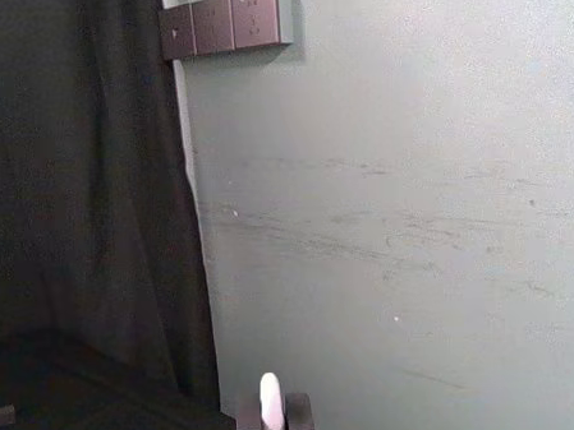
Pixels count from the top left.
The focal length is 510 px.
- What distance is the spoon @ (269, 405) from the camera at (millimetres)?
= 152
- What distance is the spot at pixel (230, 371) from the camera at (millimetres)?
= 1096
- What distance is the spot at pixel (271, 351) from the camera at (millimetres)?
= 1007
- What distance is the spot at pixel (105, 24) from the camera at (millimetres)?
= 868
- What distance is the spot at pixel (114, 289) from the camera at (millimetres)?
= 991
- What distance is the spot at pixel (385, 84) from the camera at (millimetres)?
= 737
